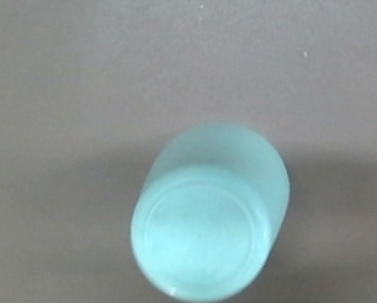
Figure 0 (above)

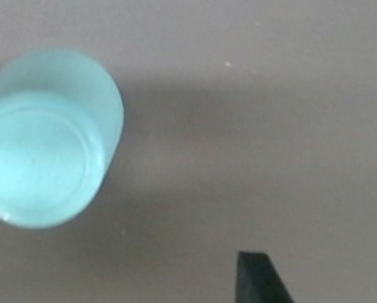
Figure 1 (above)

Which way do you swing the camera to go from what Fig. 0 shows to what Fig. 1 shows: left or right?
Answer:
right
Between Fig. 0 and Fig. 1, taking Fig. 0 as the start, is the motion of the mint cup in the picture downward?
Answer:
no
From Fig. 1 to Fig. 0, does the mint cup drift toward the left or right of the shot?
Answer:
right
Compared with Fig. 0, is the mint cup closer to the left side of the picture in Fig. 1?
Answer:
yes
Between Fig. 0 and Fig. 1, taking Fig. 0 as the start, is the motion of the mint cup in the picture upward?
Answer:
yes
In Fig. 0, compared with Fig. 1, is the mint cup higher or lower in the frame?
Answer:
lower
